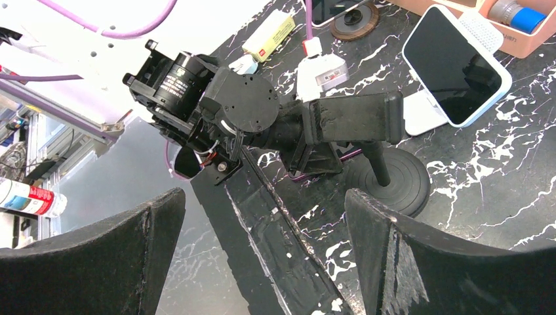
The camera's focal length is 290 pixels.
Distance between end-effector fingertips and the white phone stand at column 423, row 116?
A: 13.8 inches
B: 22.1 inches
A

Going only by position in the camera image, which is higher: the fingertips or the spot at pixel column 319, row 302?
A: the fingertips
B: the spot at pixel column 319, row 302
A

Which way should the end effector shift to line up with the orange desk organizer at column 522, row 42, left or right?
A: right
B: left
A

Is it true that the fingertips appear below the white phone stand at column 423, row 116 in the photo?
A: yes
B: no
A

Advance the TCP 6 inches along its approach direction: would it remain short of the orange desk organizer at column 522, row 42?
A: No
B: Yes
B

